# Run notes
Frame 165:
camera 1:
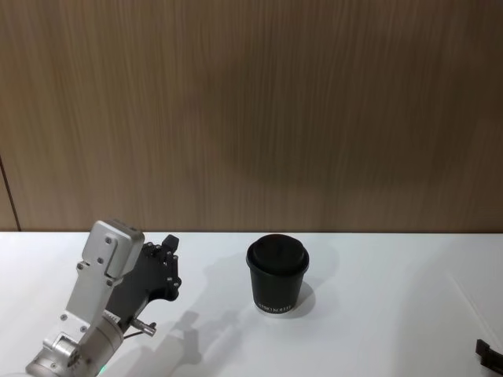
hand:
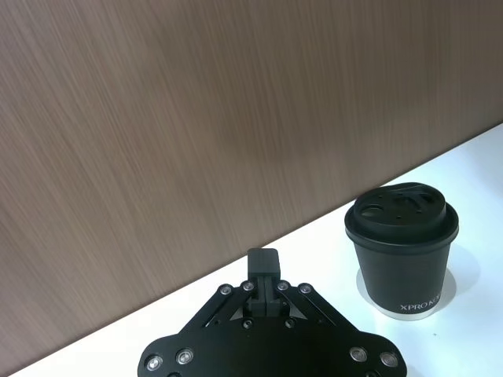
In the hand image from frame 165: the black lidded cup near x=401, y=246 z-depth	23.0 centimeters
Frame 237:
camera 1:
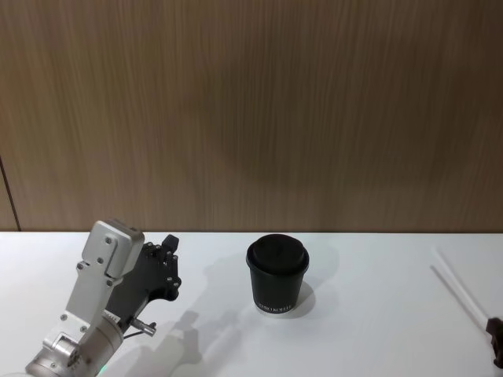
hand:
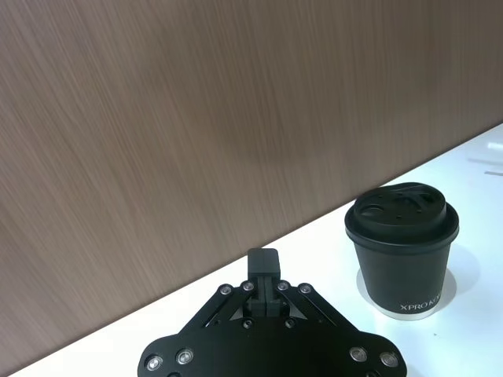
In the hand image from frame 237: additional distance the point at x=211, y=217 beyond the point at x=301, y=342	28.5 centimeters
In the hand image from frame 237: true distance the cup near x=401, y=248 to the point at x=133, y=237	28.2 centimeters
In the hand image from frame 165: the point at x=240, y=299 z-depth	14.6 centimeters
